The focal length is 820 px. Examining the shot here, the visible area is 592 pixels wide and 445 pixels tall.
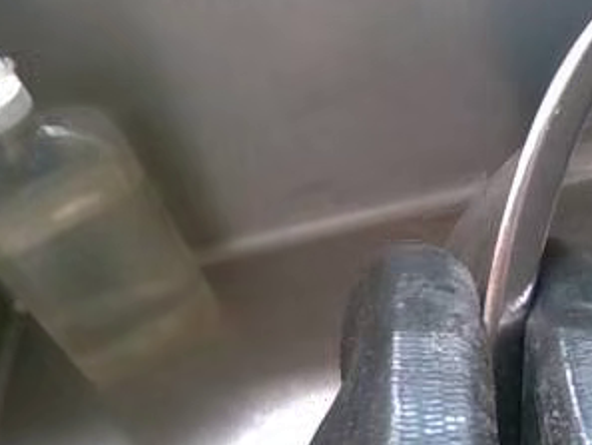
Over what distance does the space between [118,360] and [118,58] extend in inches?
5.62

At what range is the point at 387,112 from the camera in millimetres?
387

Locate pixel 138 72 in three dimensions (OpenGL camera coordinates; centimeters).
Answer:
(-6.9, 6.7, -37.5)

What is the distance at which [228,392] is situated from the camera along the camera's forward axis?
38.3 cm

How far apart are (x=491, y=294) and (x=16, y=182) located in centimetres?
29.2

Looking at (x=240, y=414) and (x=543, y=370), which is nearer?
(x=543, y=370)

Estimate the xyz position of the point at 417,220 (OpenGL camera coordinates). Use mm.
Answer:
(64, 1, -414)

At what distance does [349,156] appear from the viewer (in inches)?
15.87

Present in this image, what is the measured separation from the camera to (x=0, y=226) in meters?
0.343

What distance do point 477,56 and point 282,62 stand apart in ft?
0.299

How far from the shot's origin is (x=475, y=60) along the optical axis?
1.208 feet

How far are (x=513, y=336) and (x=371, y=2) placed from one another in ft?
0.980

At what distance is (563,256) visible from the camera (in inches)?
3.08

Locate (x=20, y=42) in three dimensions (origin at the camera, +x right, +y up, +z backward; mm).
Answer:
(-116, 77, -365)

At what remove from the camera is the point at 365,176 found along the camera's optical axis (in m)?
0.411

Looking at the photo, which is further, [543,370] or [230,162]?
[230,162]

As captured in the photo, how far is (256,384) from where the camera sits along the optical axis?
382 millimetres

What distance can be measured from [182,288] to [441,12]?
0.179 meters

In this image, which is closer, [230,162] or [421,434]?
[421,434]

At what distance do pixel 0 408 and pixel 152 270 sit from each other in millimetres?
108

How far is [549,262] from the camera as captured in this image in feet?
0.255
